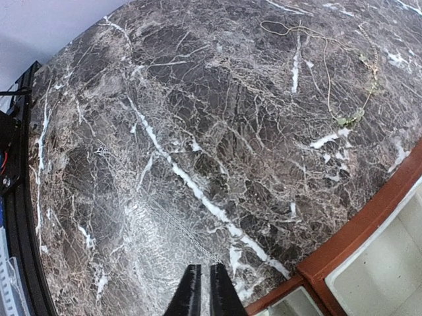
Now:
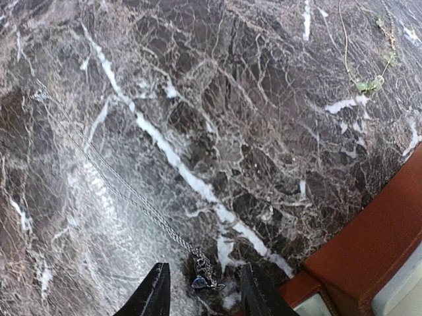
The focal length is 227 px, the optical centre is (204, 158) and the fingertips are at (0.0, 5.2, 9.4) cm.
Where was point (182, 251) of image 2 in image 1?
[204, 258]
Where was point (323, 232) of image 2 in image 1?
[313, 242]
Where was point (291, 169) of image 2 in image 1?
[283, 195]
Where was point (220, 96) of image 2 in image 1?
[229, 147]
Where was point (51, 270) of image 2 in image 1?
[107, 276]
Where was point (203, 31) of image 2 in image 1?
[215, 99]
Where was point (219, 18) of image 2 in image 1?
[226, 86]
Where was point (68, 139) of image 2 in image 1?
[125, 182]
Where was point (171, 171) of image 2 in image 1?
[197, 202]
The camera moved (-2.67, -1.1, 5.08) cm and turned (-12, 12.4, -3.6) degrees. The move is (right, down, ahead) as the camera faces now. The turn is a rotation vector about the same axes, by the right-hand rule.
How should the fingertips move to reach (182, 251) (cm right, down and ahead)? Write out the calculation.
In image 1: (204, 258)
Lens distortion: small
Without the rotation = (204, 258) rotated by (12, -12.4, 3.6) degrees = (151, 205)
Parallax in y = 205 - 251 = -46 px
Pixels from centre = 205 - 158 = 47 px
Depth = (focal length * move down - pixels from centre * move ahead) / parallax = (227 * (-1.1) - 47 * 5.08) / (-46) = (-249.7 - 238.76) / (-46) = -488.46 / (-46) = 10.6 cm
Right of the camera ~ -1.1 cm
Down from the camera ~ 4.7 cm
Offset = (right, down, depth) - fingertips = (-1.1, 4.7, 10.6) - (0.0, 5.2, 9.4) = (-1.1, -0.5, 1.2) cm
If I closed now, would that point be between the fingertips? maybe
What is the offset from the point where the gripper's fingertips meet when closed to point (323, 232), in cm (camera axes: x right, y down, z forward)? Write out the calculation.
In image 1: (313, 242)
Lens distortion: large, but it mostly cancels out here
Without the rotation = (313, 242) rotated by (12, -12.4, 3.6) degrees = (250, 191)
Parallax in x = 250 - 323 = -73 px
Pixels from centre = 250 - 204 = 46 px
Depth = (focal length * move right - pixels from centre * move ahead) / parallax = (227 * (-2.67) - 46 * 5.08) / (-73) = (-606.09 - 233.68) / (-73) = -839.77 / (-73) = 11.5 cm
Right of the camera ~ 6.9 cm
Down from the camera ~ 4.3 cm
Offset = (right, down, depth) - fingertips = (6.9, 4.3, 11.5) - (0.0, 5.2, 9.4) = (6.9, -0.9, 2.1) cm
If I closed now, would that point be between the fingertips? no
